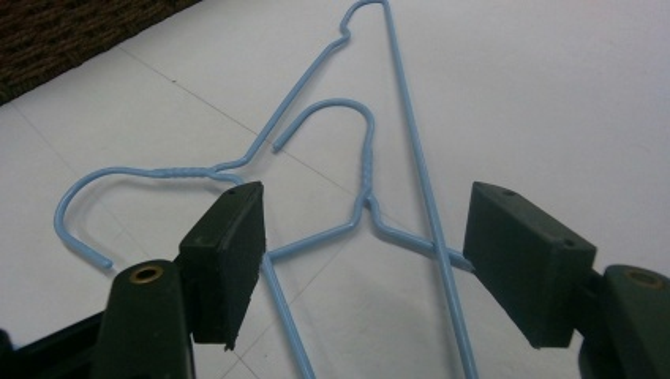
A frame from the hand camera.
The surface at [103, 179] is 0.0 cm above the work surface.
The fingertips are 5.5 cm off the work surface.
